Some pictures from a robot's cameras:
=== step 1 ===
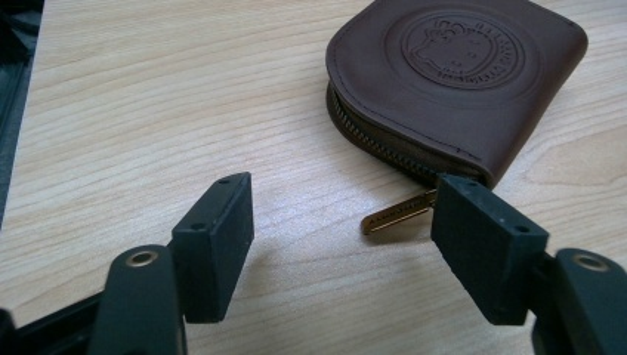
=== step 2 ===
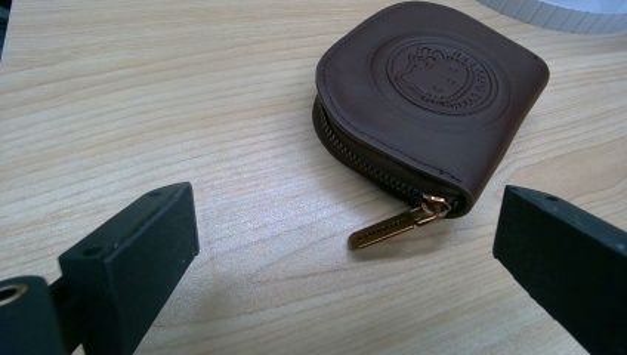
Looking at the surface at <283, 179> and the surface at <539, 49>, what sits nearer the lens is the surface at <283, 179>.
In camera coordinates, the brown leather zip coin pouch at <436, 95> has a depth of 5.3 inches.
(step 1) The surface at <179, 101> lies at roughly 5.9 inches from the camera.
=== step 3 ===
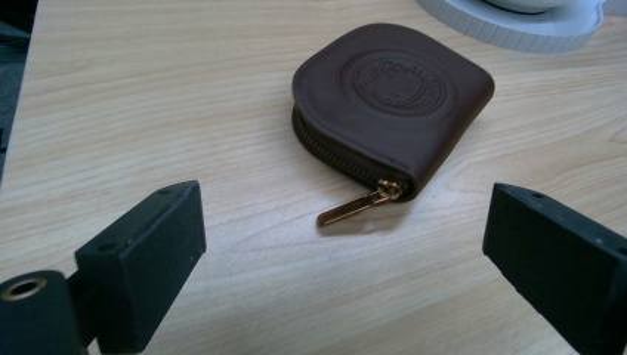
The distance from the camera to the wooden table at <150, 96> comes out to 7.0 inches.
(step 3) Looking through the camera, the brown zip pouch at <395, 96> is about 6.3 inches away.
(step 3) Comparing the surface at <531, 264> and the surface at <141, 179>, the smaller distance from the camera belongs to the surface at <531, 264>.
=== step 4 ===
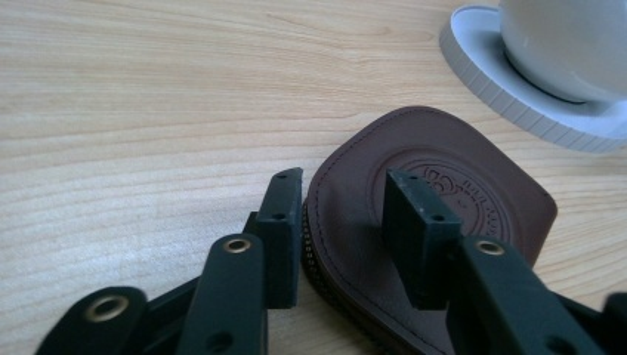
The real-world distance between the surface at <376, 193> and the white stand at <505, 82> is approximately 6.6 inches.
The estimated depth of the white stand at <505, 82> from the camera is 8.8 inches.
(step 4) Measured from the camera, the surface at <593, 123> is 8.9 inches away.
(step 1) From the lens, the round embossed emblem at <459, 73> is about 4.9 inches away.
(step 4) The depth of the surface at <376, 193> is 4.7 inches.
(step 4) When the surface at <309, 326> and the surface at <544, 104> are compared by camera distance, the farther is the surface at <544, 104>.
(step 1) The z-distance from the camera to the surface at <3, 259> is 4.4 inches.
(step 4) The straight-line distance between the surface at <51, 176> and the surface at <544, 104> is 11.1 inches.
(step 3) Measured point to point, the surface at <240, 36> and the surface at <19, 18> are 43.9 inches apart.
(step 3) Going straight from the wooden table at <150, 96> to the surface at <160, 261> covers 5.4 inches.
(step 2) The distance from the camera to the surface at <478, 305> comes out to 4.6 inches.
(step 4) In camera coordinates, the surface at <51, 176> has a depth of 4.6 inches.
